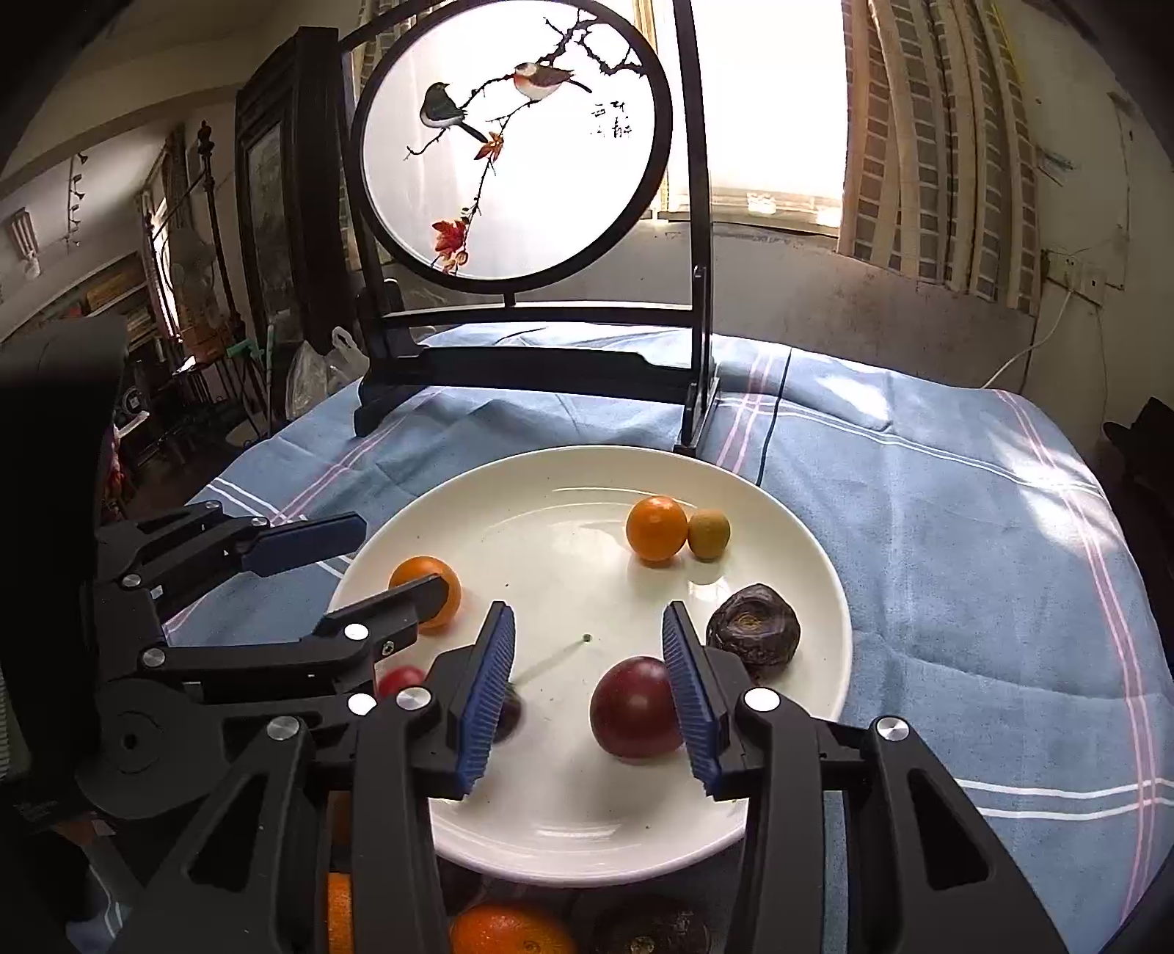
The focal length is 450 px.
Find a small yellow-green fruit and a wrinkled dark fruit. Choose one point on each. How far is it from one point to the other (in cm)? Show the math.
Small yellow-green fruit: at (709, 534), depth ≈ 24.1 cm
Wrinkled dark fruit: at (753, 632), depth ≈ 18.1 cm
Offset across the image ≈ 3.9 cm
Depth offset = 24.1 − 18.1 = 6.0 cm
Straight-line distance = √(offset across the image² + depth offset²) = √(3.9² + 6.0²) = 7.2 cm
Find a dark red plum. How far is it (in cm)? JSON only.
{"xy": [635, 707], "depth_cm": 14.9}
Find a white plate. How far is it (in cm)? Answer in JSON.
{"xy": [558, 514], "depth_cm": 28.9}
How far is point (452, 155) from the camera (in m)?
0.291
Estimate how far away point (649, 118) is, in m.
0.243
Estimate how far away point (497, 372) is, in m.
0.414
